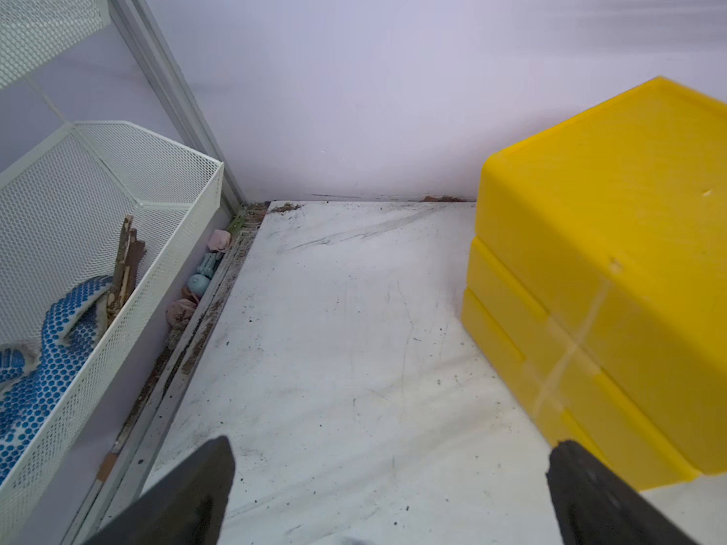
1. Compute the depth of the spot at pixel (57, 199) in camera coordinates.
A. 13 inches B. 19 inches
A. 13 inches
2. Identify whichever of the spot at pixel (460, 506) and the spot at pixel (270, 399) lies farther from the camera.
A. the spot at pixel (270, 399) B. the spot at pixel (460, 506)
A. the spot at pixel (270, 399)
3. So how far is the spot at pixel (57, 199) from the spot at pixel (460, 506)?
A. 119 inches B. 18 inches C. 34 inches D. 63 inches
B. 18 inches
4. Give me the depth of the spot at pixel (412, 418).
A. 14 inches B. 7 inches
A. 14 inches
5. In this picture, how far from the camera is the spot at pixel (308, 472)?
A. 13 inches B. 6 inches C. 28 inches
A. 13 inches
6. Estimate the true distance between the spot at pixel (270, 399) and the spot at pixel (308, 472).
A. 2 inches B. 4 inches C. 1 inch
B. 4 inches
